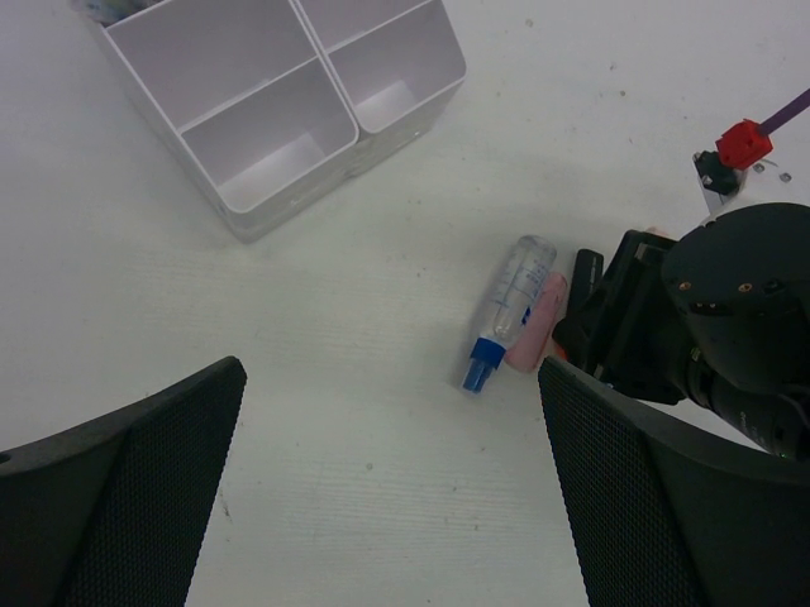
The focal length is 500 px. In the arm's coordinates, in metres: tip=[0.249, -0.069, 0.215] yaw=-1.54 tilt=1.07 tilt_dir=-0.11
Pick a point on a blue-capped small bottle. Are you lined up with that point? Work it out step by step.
Blue-capped small bottle: at (513, 296)
Where the gripper would land if lowered straight down: (324, 402)
Gap right in the image ~ 0.131 m
Gap up in the image ~ 0.077 m
Image right, in the arm's axes = (cos(yaw), sin(yaw)) = (cos(-1.54), sin(-1.54)) = (0.031, -1.000)
Image up, in the arm's axes = (-sin(yaw), cos(yaw)) = (1.000, 0.031)
Move = gap right * image right + gap up * image up = 0.131 * (0.031, -1.000) + 0.077 * (1.000, 0.031) = (0.081, -0.129) m
Goal = tip + move = (0.249, -0.069) + (0.081, -0.129) = (0.330, -0.198) m
Length of the move = sqrt(0.081**2 + (-0.129)**2) = 0.152 m
Lined up (within 0.02 m)? 0.152 >= 0.02, so no
